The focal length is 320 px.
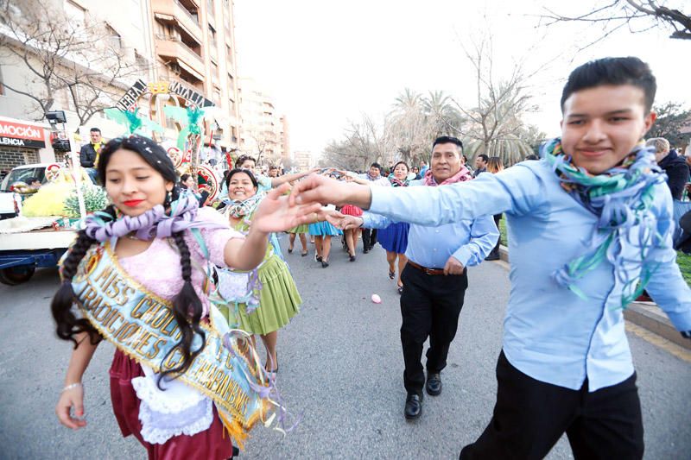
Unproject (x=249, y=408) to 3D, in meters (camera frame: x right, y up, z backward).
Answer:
(-0.50, -0.92, -1.64)

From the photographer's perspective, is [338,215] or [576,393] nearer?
[576,393]

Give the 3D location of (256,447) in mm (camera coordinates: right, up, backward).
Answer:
(-598, -1470, -2156)

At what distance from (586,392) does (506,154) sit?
26702mm

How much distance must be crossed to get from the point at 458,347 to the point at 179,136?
431 cm

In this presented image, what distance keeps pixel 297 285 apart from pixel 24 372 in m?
3.22

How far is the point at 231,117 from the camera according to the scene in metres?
33.4

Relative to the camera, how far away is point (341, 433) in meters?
2.24

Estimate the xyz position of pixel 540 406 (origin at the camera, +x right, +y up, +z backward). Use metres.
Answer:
(0.78, -0.70, -1.27)

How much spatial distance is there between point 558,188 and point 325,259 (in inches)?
213

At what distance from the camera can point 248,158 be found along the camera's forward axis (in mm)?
4973

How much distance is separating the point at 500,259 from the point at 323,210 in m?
6.25

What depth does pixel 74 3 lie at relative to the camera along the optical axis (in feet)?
47.4

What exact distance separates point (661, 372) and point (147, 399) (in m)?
3.89

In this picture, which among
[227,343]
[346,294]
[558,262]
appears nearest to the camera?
[558,262]

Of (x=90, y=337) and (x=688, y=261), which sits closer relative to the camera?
(x=90, y=337)

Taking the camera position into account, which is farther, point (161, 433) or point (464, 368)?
point (464, 368)

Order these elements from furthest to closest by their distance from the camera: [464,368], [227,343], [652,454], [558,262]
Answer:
[464,368] > [652,454] > [227,343] > [558,262]

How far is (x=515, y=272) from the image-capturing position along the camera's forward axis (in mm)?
1390

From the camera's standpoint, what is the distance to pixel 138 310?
1.29 m

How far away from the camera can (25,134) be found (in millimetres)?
13258

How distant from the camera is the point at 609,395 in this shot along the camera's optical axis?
4.01ft

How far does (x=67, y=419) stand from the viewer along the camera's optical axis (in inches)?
55.1
